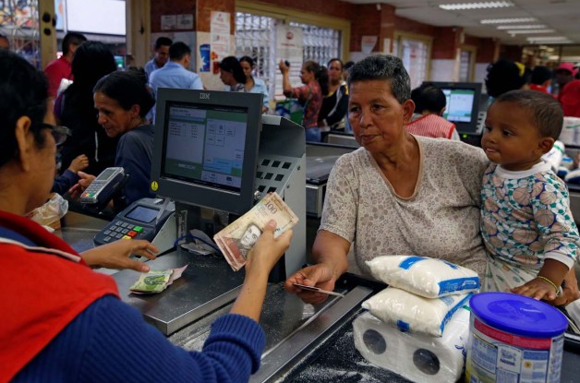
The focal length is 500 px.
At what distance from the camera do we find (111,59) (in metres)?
2.66

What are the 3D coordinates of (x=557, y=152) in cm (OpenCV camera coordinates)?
(128, -19, 239)

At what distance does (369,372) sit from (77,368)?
55 cm

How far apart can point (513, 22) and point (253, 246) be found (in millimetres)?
12777

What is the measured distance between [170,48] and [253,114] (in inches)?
156

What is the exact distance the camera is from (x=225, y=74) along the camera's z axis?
5296 millimetres

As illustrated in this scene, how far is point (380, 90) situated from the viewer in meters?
1.42

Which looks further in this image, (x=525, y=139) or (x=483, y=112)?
(x=483, y=112)

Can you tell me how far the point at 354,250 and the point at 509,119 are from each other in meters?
0.58

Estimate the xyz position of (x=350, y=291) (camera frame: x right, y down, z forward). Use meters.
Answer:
(0.15, 0.25, 1.25)

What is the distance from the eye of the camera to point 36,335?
53 cm

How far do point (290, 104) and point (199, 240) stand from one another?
4.21m

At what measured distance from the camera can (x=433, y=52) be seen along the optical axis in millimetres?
12867

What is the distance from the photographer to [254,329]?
2.56 feet

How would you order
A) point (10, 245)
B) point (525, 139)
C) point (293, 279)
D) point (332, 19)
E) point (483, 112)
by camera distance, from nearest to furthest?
point (10, 245), point (293, 279), point (525, 139), point (483, 112), point (332, 19)

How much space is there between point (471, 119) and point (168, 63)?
302 centimetres

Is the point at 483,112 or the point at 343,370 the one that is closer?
the point at 343,370

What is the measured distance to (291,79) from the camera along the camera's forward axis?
27.1 feet

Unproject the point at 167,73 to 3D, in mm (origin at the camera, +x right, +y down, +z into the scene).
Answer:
(-1132, -1093, 4607)

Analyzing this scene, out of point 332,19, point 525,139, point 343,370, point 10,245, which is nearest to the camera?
point 10,245

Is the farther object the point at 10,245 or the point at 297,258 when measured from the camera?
the point at 297,258

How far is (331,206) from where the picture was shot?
1458mm

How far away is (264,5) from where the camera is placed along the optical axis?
7.26 meters
